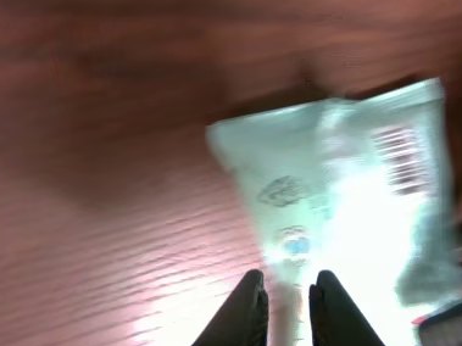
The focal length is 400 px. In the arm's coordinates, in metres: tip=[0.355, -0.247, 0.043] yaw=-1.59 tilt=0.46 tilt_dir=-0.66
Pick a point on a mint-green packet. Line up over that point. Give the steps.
Mint-green packet: pixel (335, 162)
Where the gripper would land: (242, 230)
Offset right in the image ~ 0.033 m
Offset up in the image ~ 0.026 m
Image right, in the arm's axes = (cos(yaw), sin(yaw)) = (cos(-1.59), sin(-1.59)) = (-0.019, -1.000)
Image up, in the arm's axes = (-sin(yaw), cos(yaw)) = (1.000, -0.019)
Move = offset right * image right + offset up * image up = 0.033 * (-0.019, -1.000) + 0.026 * (1.000, -0.019) = (0.025, -0.033) m
New position = tip + move = (0.355, -0.247) + (0.025, -0.033) = (0.380, -0.280) m
Length of the move = sqrt(0.025**2 + (-0.033)**2) = 0.041 m
Lined up before moving (within 0.02 m)? 0.041 >= 0.02, so no
